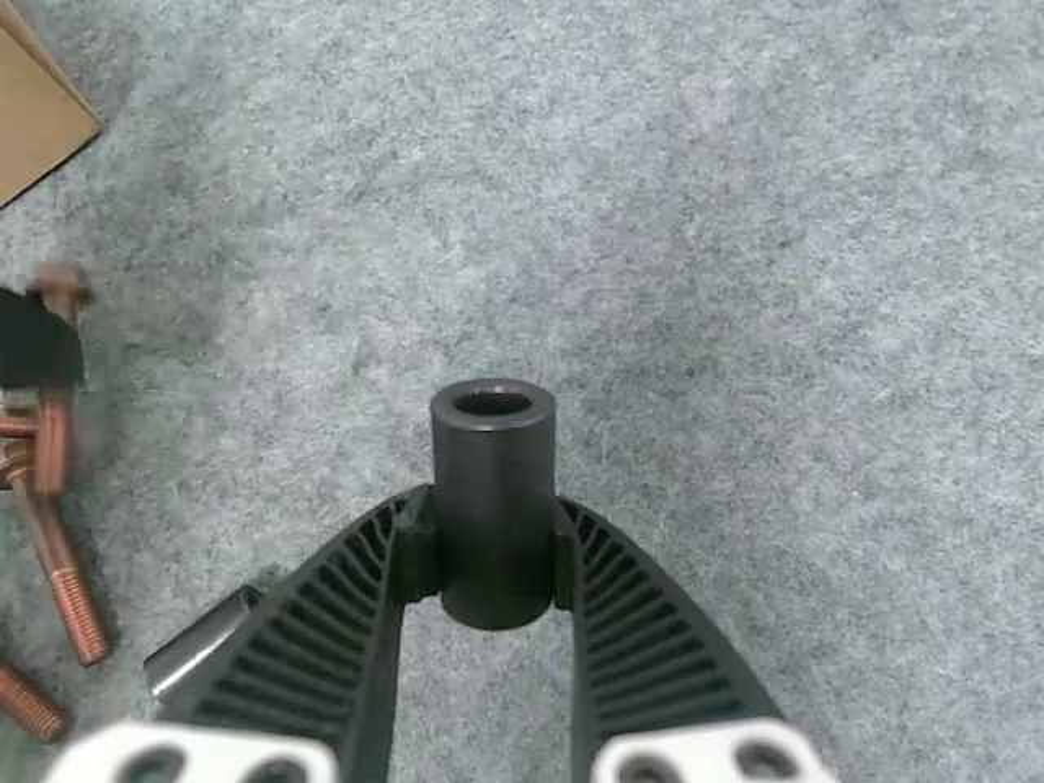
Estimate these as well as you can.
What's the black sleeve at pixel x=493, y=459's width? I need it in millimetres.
19 millimetres

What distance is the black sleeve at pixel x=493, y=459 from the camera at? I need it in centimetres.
11.0 centimetres

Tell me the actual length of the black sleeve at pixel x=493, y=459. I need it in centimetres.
4.1 centimetres

